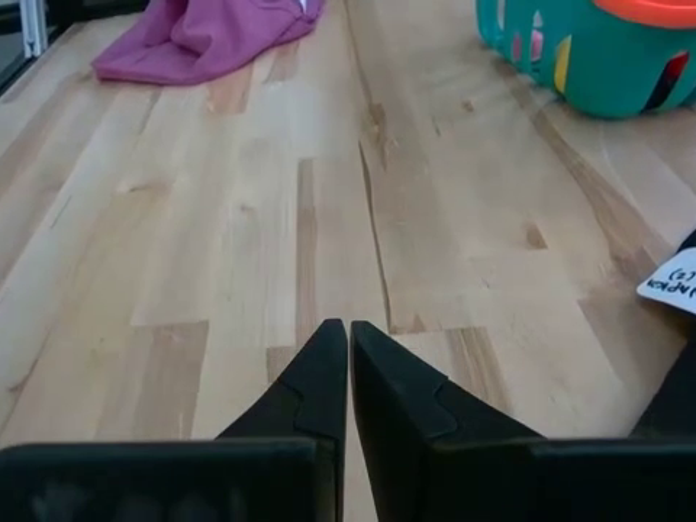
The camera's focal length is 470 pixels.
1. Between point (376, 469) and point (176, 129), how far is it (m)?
It's about 0.360 m.
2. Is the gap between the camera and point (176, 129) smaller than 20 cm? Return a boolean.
False
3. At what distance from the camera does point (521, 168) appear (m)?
Somewhere near 0.299 m.
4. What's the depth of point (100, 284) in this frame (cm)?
25.8 cm.
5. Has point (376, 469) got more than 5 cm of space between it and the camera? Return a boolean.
True
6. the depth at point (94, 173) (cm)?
About 34.2 cm.
